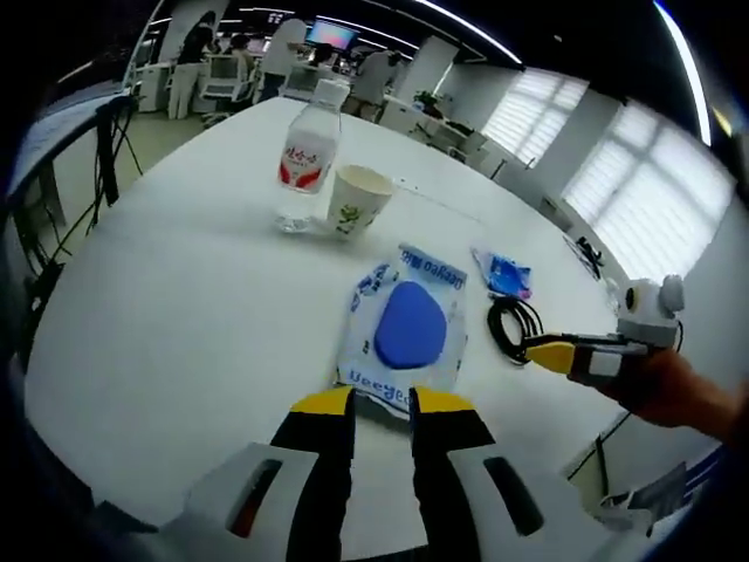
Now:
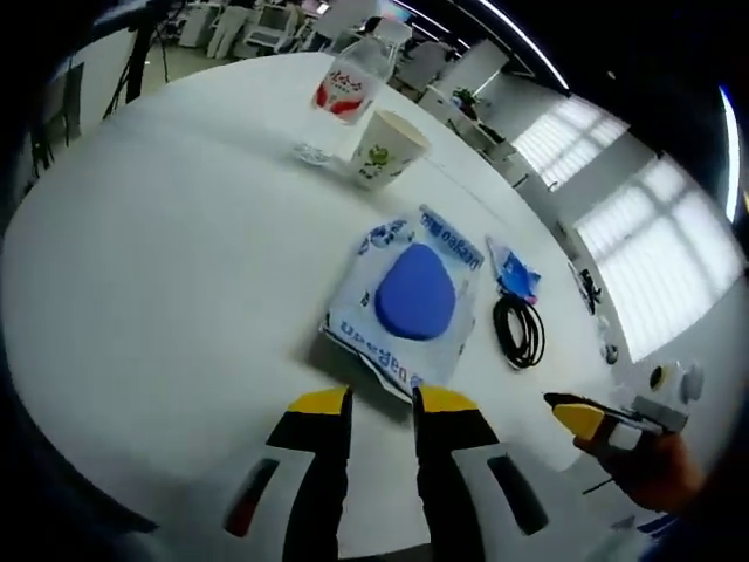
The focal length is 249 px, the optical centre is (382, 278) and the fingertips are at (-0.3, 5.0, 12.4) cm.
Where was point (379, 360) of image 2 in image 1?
[385, 396]
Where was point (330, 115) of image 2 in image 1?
[296, 190]
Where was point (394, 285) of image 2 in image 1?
[389, 326]
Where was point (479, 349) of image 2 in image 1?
[477, 358]
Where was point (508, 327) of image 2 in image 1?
[503, 329]
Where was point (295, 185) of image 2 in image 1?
[281, 257]
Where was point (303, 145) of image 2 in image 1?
[282, 216]
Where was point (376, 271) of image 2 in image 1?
[370, 319]
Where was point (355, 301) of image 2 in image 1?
[357, 351]
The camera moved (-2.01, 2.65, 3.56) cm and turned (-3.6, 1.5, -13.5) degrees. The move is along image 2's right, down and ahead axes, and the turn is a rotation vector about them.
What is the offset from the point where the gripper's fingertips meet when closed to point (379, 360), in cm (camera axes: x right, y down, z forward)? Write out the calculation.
Same point in image 1: (385, 396)
Lens distortion: too large to triangulate
Depth by eye ≈ 14.4 cm
Right of the camera ≈ -0.2 cm
Down from the camera ≈ 4.9 cm
From the fingertips = (right, down, depth) - fingertips = (-0.2, 4.9, 14.4) - (-0.3, 5.0, 12.4) = (0.1, -0.1, 2.0) cm
Between the fingers? no
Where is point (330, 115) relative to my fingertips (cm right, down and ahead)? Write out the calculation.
Same point in image 1: (296, 190)
Lens distortion: too large to triangulate
Depth by eye ≈ 19.2 cm
Right of the camera ≈ -4.9 cm
Down from the camera ≈ -15.3 cm
From the fingertips = (right, down, depth) - fingertips = (-4.9, -15.3, 19.2) - (-0.3, 5.0, 12.4) = (-4.6, -20.3, 6.8) cm
Between the fingers? no
